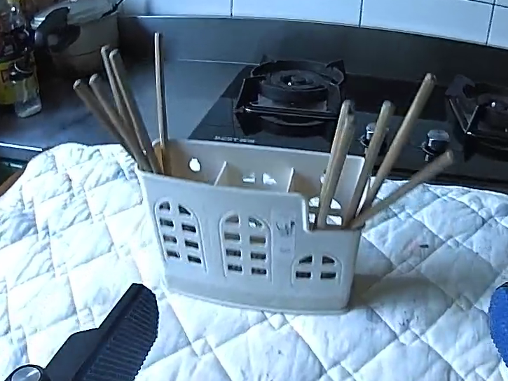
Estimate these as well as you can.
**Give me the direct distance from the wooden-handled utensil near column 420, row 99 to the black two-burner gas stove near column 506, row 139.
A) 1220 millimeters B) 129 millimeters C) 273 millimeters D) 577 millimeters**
D

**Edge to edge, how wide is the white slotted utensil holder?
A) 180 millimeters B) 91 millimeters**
A

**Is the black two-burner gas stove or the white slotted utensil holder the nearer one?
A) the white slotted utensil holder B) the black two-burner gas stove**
A

